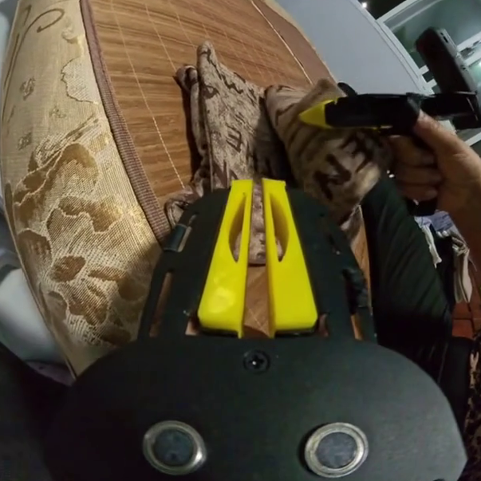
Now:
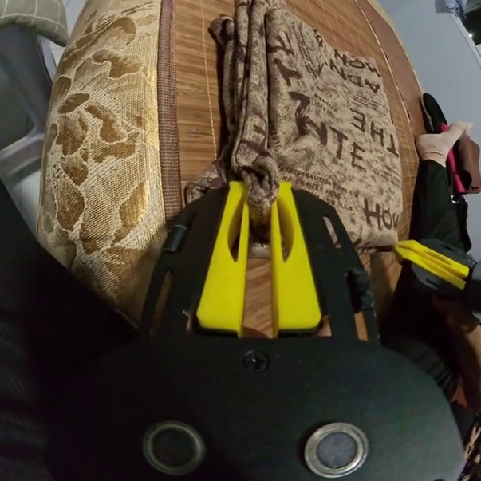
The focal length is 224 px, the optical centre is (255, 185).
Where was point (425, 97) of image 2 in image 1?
[341, 87]
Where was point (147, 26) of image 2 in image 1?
[105, 151]
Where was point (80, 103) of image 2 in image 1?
[79, 269]
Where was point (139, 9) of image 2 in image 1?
[84, 129]
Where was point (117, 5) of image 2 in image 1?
[56, 127]
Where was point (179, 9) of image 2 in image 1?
[127, 115]
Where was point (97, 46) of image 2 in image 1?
[58, 191]
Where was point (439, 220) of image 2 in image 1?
[386, 204]
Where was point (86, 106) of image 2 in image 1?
[89, 272]
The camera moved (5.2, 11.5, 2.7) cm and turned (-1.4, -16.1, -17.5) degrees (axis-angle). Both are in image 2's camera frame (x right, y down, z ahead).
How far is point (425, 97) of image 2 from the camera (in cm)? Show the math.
Match in image 1: (341, 87)
Lens distortion: too large to triangulate
Depth ≈ 115.3 cm
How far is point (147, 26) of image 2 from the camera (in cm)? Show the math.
Match in image 1: (105, 151)
Lens distortion: too large to triangulate
Depth ≈ 21.5 cm
